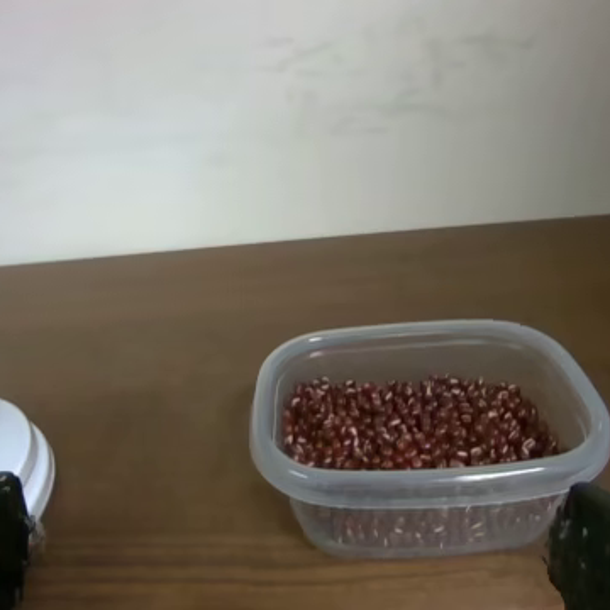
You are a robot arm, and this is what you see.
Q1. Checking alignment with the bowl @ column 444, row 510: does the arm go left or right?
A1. right

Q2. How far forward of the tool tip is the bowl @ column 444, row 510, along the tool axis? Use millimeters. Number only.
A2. 106

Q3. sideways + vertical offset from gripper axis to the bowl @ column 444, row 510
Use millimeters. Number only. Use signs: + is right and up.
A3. (62, -107)

